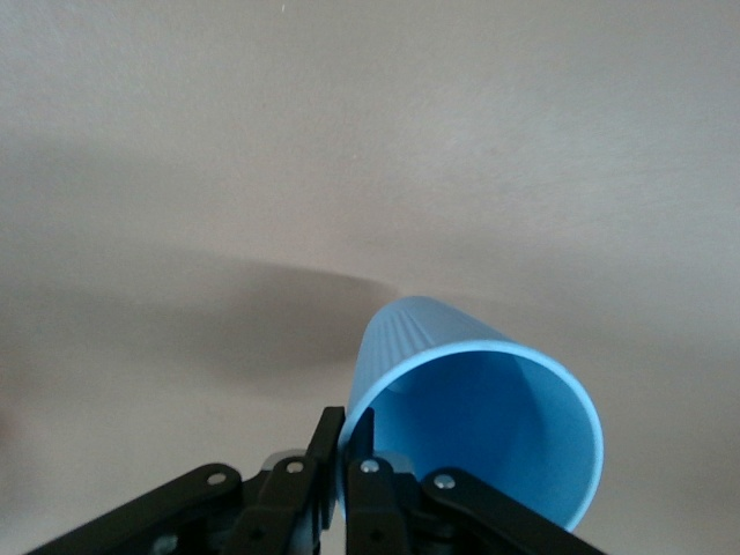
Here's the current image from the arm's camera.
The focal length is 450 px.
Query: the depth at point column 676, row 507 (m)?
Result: 0.348 metres
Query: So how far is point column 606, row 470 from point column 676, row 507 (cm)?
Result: 7.9 centimetres
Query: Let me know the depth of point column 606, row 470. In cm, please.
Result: 32.7 centimetres
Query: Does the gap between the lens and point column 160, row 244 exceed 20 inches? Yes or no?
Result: No
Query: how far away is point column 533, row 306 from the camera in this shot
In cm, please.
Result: 28.5 centimetres
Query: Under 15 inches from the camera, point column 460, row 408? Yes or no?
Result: Yes
